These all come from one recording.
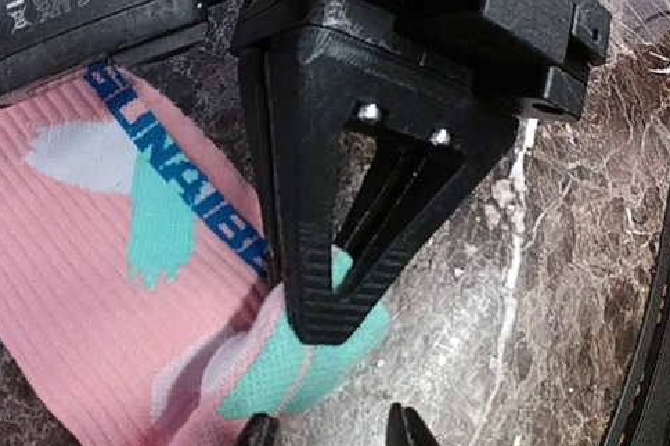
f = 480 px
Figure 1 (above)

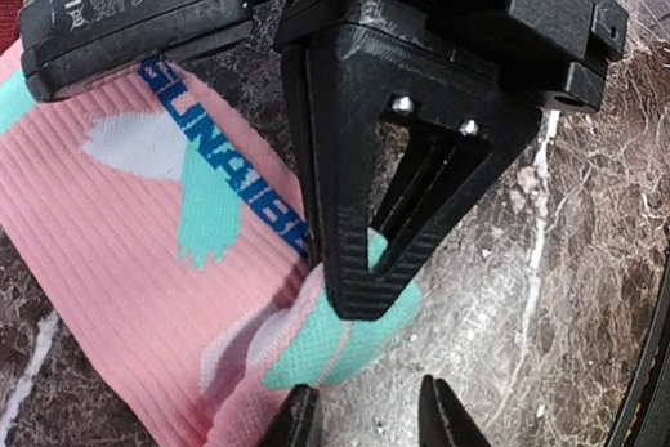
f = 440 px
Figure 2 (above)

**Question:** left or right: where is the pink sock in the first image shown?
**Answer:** Left.

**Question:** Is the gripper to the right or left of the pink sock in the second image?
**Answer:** Right.

